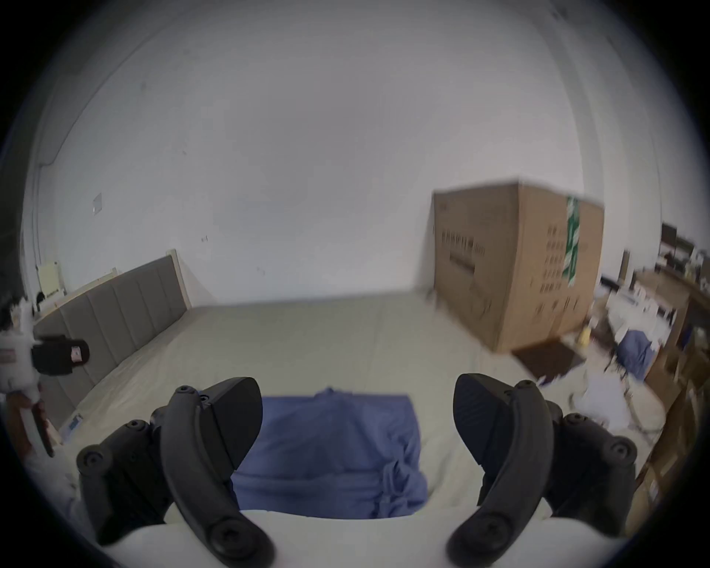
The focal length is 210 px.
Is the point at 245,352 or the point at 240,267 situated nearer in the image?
the point at 245,352

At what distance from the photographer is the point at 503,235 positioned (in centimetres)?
47.4

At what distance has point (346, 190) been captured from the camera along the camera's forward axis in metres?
0.945

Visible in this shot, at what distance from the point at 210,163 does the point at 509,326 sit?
4.955ft

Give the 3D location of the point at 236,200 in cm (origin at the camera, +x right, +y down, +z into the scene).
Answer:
(-61.7, -43.8, 93.3)

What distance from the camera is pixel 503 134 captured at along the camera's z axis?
794 mm

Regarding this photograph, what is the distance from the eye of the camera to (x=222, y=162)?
0.854 meters

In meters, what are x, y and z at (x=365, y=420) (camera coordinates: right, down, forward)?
(0.023, 0.283, 0.380)

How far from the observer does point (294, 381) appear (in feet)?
1.725

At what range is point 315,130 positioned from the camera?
32.79 inches

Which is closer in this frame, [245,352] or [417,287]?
[245,352]

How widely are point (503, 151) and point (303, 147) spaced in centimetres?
109.2

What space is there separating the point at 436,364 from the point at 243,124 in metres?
1.361

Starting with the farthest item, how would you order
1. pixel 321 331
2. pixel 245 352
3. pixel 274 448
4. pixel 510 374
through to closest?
pixel 321 331 → pixel 245 352 → pixel 510 374 → pixel 274 448

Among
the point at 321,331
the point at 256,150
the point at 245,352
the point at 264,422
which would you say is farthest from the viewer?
the point at 256,150

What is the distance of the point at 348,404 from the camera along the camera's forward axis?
42.6 centimetres

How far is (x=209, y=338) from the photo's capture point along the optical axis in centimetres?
73.8

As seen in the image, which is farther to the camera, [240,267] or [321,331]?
[240,267]

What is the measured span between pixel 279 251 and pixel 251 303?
1.120 ft

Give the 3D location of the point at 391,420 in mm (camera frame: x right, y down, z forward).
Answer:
(76, 284, 377)

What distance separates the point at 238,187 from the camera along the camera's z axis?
0.911 metres

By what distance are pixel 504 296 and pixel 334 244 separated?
0.783 meters

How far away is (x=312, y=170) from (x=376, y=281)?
64.7 centimetres
